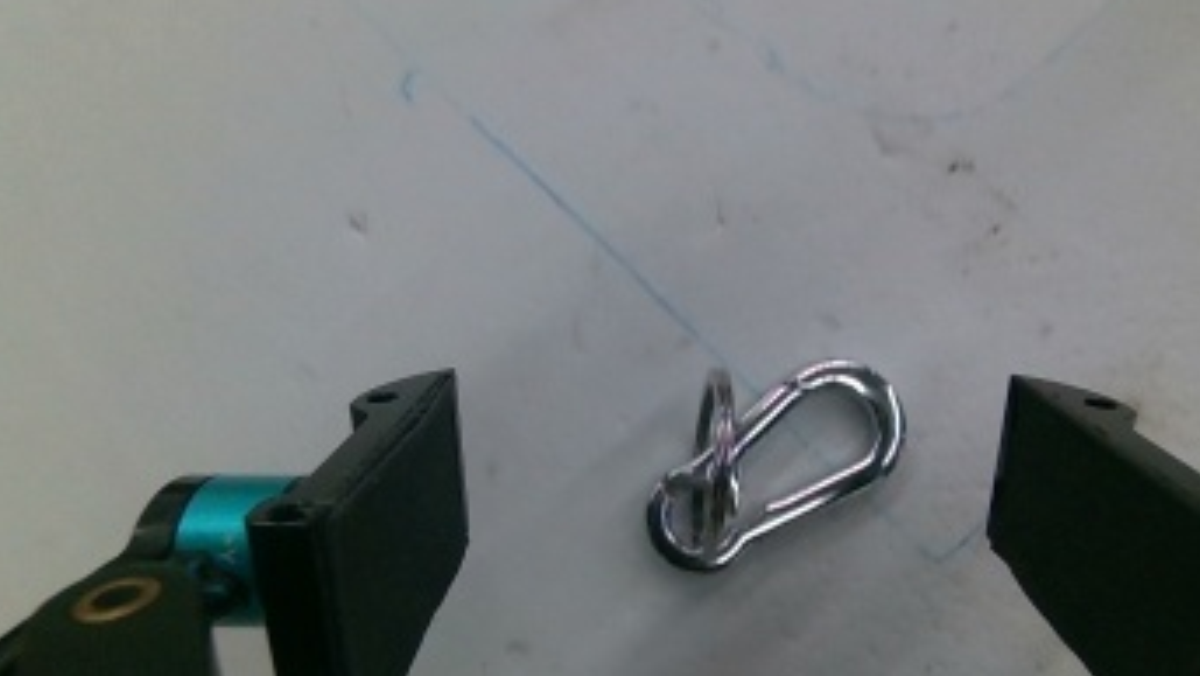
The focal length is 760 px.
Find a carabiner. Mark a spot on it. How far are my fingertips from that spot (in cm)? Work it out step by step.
Where the fingertips would meet: at (719, 432), depth ≈ 11.4 cm
Carabiner: at (701, 481), depth ≈ 12.9 cm
Ahead = object depth - fingertip depth = 12.9 - 11.4 = 1.5 cm
Right of the fingertips ≈ -0.2 cm
Down from the fingertips ≈ 0.9 cm
Distance = √(ahead² + right² + down²) = √(1.5² + (-0.2)² + 0.9²) = 1.8 cm
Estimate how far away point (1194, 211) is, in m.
0.14
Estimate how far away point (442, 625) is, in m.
0.13
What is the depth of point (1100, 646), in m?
0.08
